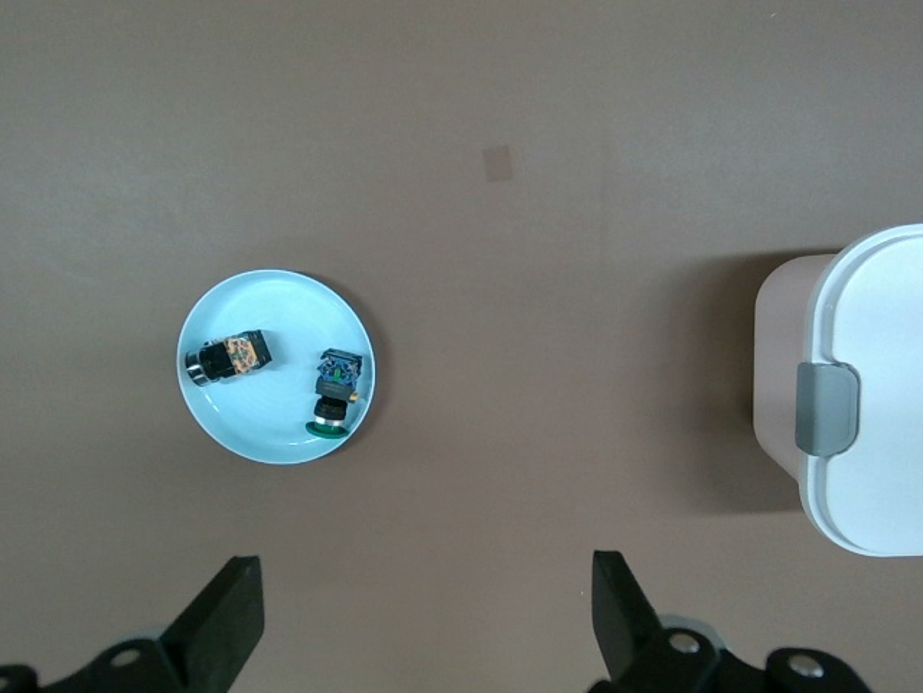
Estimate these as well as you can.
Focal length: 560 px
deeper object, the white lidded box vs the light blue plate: The light blue plate
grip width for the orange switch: 34 mm
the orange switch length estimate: 72 mm
